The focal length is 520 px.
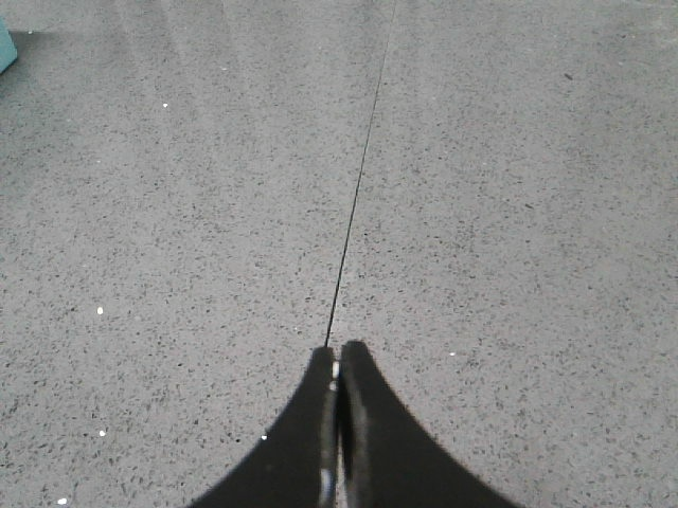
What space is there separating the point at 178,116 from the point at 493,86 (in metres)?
0.28

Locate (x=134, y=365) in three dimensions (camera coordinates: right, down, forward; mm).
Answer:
(-118, 73, 308)

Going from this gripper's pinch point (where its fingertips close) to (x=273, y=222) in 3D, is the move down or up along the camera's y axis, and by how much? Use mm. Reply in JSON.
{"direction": "up", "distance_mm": 46}

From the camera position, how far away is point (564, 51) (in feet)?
1.66

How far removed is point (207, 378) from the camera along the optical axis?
0.30 metres

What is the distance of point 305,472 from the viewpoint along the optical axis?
0.07 meters

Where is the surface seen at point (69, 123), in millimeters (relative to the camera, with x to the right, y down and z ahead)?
(-241, -107, 475)

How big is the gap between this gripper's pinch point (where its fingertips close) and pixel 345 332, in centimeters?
19.9

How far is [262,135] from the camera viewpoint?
0.45m

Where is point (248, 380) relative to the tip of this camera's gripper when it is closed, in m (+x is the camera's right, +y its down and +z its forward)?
(-0.053, 0.047, 0.181)

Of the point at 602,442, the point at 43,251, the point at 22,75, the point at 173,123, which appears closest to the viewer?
the point at 602,442

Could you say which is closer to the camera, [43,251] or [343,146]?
[43,251]

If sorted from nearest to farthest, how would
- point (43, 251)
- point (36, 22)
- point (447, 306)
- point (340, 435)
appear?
point (340, 435), point (447, 306), point (43, 251), point (36, 22)

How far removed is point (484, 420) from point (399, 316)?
7.6cm

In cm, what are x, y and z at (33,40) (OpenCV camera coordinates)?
(-33.5, -22.3, 58.3)

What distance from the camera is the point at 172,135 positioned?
0.45 meters

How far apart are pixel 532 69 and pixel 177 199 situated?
0.34 meters

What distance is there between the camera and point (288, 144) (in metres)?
0.44

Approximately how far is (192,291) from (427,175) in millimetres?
194

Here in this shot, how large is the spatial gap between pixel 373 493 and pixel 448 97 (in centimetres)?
44.4

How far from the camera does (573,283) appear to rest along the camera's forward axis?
1.076 ft

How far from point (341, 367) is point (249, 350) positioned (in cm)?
21.9

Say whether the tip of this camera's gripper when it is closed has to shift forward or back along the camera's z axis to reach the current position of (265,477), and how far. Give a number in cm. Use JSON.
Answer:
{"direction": "back", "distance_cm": 4.9}

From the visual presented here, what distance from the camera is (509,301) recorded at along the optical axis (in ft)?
1.06

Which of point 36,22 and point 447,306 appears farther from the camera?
point 36,22

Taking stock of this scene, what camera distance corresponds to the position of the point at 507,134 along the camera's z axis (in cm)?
42.7

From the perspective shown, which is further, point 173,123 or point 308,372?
point 173,123
